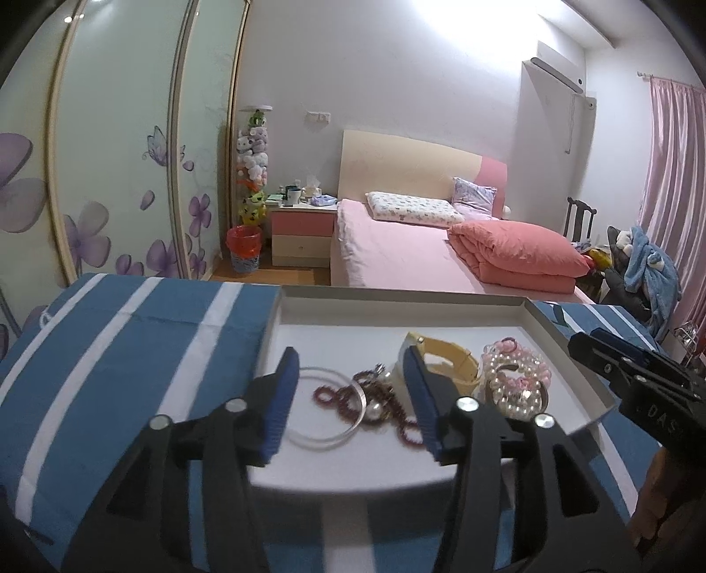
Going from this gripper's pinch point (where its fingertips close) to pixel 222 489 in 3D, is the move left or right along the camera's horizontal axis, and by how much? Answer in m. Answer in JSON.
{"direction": "left", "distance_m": 0.028}

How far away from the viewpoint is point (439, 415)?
0.072 metres

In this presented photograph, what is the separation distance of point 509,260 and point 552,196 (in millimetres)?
2047

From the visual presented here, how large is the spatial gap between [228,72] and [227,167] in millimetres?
778

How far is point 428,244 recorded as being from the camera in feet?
4.772

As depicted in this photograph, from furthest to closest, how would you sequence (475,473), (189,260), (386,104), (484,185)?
(484,185) → (386,104) → (189,260) → (475,473)

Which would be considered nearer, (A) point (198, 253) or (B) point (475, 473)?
(B) point (475, 473)

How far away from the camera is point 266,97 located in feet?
5.341

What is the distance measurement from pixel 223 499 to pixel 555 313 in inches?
19.43

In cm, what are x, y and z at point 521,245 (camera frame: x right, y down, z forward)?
(78.2, -19.3, 106.2)

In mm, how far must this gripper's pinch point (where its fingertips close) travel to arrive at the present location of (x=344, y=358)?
120

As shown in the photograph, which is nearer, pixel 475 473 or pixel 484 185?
pixel 475 473

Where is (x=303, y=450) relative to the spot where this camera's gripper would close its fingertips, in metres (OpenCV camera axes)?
(-0.033, 0.077, 0.029)

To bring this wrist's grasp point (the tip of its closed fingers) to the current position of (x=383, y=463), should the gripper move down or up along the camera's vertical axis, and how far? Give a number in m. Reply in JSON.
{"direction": "down", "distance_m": 0.086}

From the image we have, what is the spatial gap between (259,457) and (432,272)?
1.179 metres

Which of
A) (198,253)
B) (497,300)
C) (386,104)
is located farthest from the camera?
(386,104)

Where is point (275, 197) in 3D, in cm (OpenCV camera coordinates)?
(-55.5, -65.4, 183.3)

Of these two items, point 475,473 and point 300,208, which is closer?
point 475,473

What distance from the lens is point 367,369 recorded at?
23.6 centimetres

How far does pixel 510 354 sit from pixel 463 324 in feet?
0.237

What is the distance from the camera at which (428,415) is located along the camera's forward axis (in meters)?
0.078

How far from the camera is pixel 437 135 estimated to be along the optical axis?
1.895 metres

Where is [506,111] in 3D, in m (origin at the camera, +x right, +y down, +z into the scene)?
(1.411, -1.605, 1.780)

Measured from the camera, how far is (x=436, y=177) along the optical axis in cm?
200.2

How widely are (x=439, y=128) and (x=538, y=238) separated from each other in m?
1.318

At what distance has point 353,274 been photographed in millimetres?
1116

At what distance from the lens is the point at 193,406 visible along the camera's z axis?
0.173 m
